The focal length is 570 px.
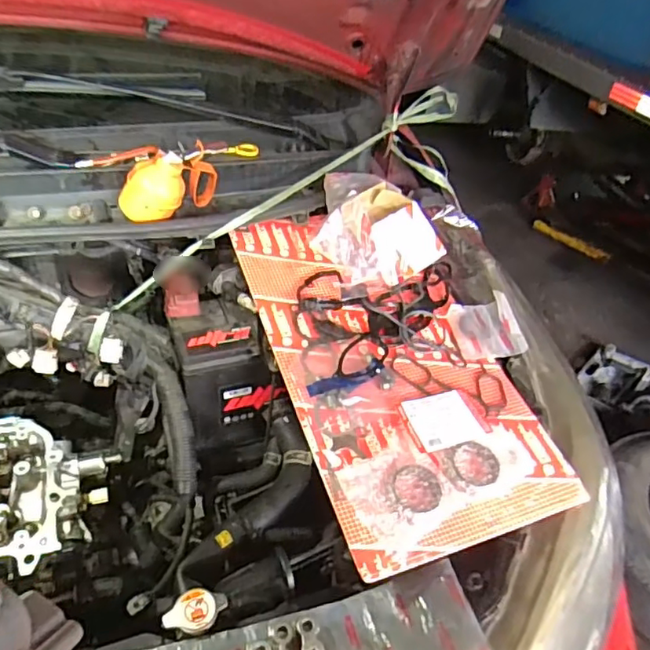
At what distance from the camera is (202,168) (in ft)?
2.601

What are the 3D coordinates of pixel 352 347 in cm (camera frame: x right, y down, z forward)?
(3.5, 2.9, 73.3)

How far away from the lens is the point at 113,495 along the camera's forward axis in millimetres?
884

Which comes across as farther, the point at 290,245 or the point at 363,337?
the point at 290,245

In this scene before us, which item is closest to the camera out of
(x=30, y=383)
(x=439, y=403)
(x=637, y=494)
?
(x=439, y=403)

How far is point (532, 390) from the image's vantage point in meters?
0.744

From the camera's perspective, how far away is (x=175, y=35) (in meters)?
0.809

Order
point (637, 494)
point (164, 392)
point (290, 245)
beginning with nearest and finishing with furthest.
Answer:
point (164, 392), point (290, 245), point (637, 494)

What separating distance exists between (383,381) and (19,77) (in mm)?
691

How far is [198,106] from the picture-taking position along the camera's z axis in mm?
923

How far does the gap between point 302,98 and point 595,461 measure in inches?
31.74

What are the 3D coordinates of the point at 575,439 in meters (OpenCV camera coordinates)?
(0.313, 0.143, 0.710)

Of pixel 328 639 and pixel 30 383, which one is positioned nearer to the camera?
pixel 328 639

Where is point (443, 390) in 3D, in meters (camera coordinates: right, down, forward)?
(0.151, 0.084, 0.723)

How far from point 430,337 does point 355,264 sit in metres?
0.150

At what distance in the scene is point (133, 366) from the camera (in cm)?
78.0

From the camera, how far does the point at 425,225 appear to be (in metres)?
0.824

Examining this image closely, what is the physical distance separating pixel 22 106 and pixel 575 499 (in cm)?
92.4

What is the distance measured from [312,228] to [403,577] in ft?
1.677

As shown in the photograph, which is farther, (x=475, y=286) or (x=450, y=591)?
(x=475, y=286)

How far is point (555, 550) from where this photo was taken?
2.034 ft

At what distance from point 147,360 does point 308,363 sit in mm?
232

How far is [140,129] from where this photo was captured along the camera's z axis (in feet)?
2.898
